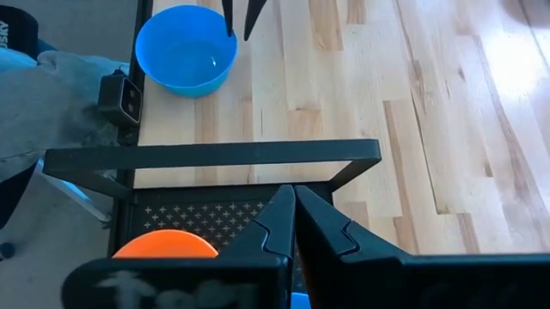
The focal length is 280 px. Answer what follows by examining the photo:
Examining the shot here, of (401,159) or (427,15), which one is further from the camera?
(427,15)

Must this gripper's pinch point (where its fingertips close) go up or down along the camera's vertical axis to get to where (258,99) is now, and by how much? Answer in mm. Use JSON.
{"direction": "up", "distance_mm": 90}

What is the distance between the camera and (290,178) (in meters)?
0.342

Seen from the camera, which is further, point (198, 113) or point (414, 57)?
point (414, 57)

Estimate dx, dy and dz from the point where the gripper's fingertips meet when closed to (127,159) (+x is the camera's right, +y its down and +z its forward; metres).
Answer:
(-0.106, -0.014, 0.071)

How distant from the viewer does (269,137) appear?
356mm

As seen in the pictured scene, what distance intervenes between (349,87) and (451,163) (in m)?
0.167

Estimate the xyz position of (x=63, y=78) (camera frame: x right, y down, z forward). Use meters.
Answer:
(-0.260, -0.092, 0.341)

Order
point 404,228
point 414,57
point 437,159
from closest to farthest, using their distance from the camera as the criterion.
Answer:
point 404,228 < point 437,159 < point 414,57

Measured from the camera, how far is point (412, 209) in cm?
34.0

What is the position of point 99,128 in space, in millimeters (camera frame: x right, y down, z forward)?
(-212, -30, 336)

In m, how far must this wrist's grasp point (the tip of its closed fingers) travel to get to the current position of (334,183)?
0.209

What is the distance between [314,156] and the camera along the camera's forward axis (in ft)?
0.621

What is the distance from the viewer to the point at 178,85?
36.7 cm

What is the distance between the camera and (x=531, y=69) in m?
0.415

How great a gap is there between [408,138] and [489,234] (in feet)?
0.490

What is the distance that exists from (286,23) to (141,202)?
315 mm

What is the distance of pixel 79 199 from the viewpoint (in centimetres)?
98.0

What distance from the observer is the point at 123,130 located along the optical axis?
0.340 m

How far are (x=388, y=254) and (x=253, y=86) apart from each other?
34.1 cm

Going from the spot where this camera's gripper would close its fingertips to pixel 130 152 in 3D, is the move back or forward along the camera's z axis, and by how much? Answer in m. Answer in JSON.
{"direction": "forward", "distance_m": 0.073}

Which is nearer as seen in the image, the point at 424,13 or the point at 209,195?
the point at 209,195

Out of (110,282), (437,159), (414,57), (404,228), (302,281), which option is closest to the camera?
(110,282)

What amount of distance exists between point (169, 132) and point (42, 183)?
1.111 m

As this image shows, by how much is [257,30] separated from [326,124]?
6.80 inches

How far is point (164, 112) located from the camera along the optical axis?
357 mm

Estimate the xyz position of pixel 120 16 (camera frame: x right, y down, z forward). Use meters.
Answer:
(-0.728, -0.647, 1.311)
